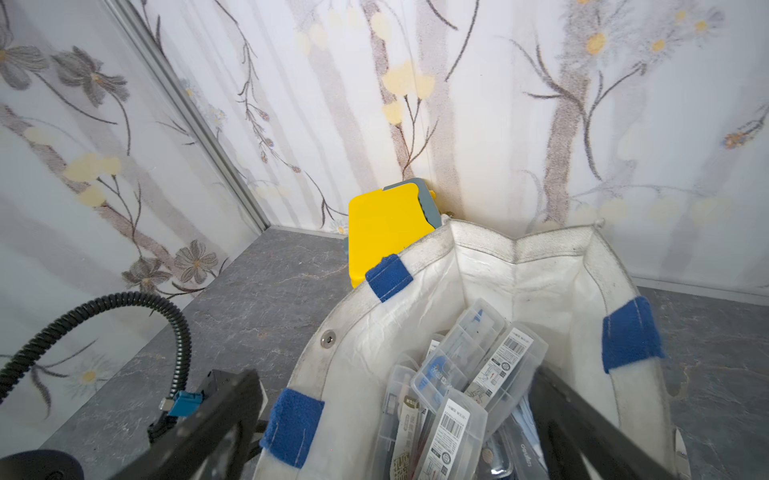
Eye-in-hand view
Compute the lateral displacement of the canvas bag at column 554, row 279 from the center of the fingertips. 15.3 cm right.
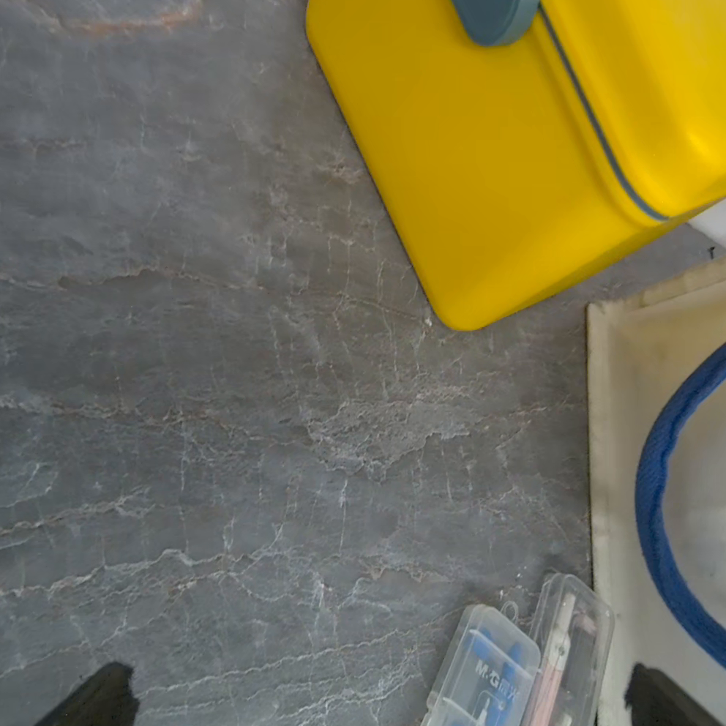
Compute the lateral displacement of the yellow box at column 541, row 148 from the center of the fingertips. 6.4 cm right.
